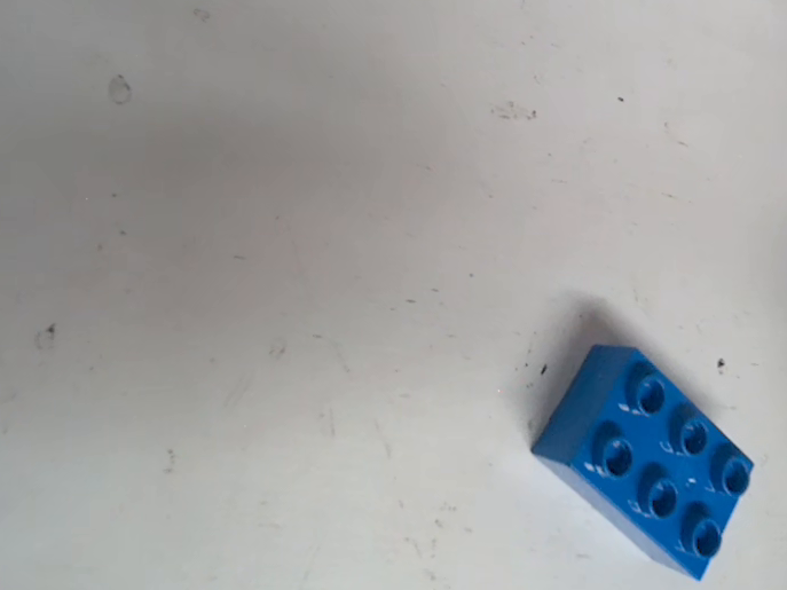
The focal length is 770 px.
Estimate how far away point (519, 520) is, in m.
0.189
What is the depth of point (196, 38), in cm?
16.7
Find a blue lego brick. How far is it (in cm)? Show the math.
Position in the image: (645, 457)
Edges: (569, 387), (726, 525)
Size in pixels = √((726 - 569)² + (525 - 387)²) = 209 px
Actual size ≈ 5.0 cm
Depth = focal length × actual size / size in pixels = 770 × 5.0 / 209 = 18.4 cm
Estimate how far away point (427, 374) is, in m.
0.182
